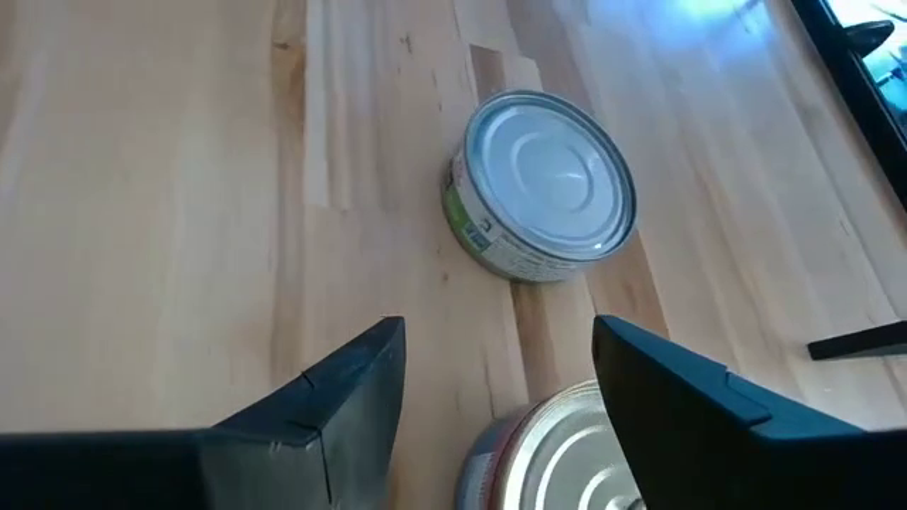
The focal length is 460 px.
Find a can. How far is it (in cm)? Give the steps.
Location: (536, 189)
Edge pixels: (486, 100), (579, 269)
Apparent size = √((579 - 486)² + (269 - 100)²) = 193 px
Actual size ≈ 8.2 cm
Depth = focal length · actual size / apparent size = 460 · 8.2 / 193 = 19.5 cm
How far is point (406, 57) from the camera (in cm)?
23.9
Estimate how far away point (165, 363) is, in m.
0.14
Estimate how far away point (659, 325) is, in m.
0.23
